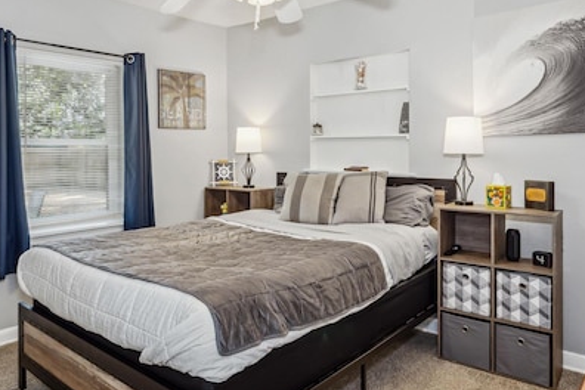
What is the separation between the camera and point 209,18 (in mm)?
4321

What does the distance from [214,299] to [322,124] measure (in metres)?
2.65

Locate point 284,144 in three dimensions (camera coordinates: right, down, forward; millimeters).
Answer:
(-75, -487, 4378)

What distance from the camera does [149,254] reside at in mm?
2423

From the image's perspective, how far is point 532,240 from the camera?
301 cm

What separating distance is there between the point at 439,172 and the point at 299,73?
1.58 m

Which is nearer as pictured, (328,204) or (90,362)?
(90,362)

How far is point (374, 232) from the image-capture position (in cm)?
291

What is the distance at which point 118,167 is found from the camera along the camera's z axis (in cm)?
404

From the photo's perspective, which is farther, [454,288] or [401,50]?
[401,50]

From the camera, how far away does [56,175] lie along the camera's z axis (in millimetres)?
3662

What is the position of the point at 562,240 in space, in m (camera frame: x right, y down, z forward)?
(1.61, 0.26, 2.82)

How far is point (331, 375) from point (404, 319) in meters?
0.78

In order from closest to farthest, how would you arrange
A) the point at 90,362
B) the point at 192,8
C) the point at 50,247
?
1. the point at 90,362
2. the point at 50,247
3. the point at 192,8

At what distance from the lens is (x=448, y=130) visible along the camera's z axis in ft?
9.78

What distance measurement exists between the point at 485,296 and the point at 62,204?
313cm

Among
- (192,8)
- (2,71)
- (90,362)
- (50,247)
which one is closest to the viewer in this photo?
(90,362)

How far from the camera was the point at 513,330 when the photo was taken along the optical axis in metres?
2.74

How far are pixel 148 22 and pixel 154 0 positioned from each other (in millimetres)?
302

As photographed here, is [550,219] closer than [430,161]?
Yes

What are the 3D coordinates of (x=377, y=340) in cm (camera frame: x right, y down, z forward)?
(46, 77, 259)

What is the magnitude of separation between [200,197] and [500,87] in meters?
2.87

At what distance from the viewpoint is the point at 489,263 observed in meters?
2.81
